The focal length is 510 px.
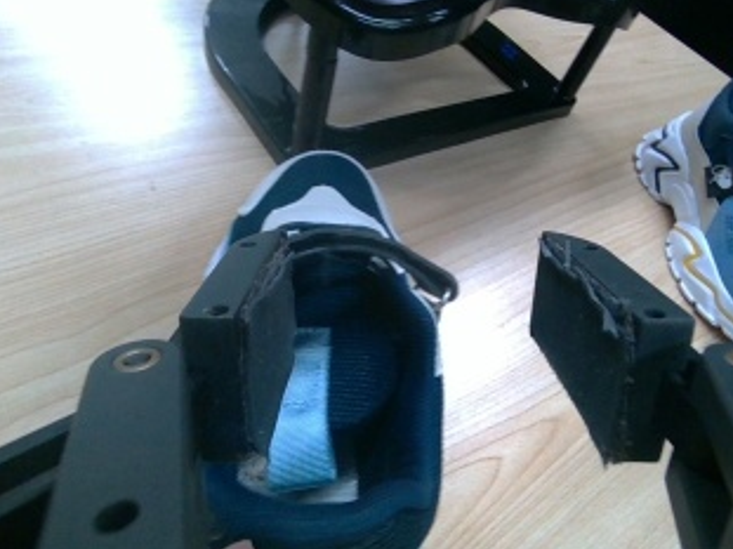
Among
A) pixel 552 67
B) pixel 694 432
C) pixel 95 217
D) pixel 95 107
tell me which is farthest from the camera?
pixel 552 67

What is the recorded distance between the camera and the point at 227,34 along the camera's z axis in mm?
353

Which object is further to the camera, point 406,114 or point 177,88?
point 406,114

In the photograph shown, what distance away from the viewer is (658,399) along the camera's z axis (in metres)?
0.08

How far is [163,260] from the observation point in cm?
25.0

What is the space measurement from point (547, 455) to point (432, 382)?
0.388 feet

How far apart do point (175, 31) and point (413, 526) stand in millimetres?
369

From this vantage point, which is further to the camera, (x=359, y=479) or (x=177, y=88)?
(x=177, y=88)

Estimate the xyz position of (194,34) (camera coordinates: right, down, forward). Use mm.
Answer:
(-123, -172, 366)

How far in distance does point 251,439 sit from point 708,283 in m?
0.32

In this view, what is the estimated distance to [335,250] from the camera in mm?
160

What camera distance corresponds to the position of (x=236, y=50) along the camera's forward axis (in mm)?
345

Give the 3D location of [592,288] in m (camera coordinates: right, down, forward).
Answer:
(0.039, 0.002, 0.087)

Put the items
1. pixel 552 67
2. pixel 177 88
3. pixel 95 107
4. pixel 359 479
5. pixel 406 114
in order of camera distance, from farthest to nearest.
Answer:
pixel 552 67 > pixel 406 114 > pixel 177 88 > pixel 95 107 > pixel 359 479

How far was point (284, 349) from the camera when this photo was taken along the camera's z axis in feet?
0.32

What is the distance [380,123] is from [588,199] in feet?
0.52

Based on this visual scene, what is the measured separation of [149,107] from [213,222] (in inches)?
3.86

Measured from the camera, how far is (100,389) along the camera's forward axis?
68mm

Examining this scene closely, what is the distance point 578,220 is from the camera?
0.34 meters

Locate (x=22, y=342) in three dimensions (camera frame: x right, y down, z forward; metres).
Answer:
(-0.140, 0.028, 0.210)

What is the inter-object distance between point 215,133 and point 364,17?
127mm

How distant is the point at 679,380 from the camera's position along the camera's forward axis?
74 mm

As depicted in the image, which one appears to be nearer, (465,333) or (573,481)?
(573,481)
